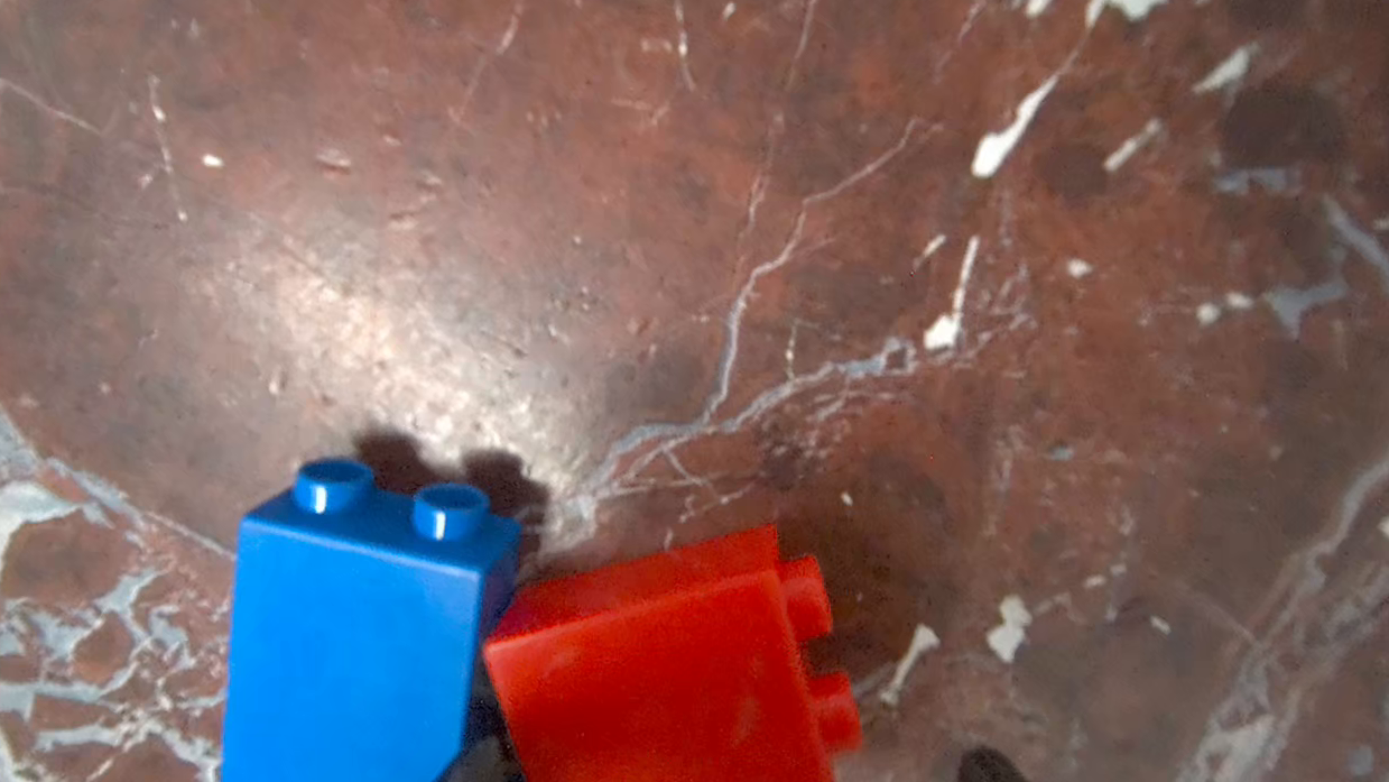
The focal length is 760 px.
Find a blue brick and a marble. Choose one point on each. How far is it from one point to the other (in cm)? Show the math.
Blue brick: at (376, 580), depth ≈ 9.4 cm
Marble: at (1071, 136), depth ≈ 9.6 cm
Offset in the image plane ≈ 10.1 cm
Depth offset = 9.6 - 9.4 = 0.2 cm
Distance = sqrt(offset in the image plane^2 + depth offset^2) = sqrt(10.1^2 + 0.2^2) = 10.1 cm
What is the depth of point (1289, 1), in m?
0.09
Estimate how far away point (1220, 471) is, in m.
0.10
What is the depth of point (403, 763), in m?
0.10
